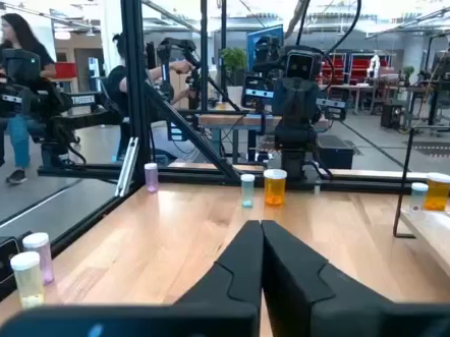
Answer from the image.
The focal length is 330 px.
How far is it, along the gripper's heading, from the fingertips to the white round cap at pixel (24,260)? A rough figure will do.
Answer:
Approx. 8 in
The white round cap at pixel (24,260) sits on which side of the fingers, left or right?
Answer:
Left
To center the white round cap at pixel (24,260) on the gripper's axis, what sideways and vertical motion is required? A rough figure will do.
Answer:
9 in left; 6 in down
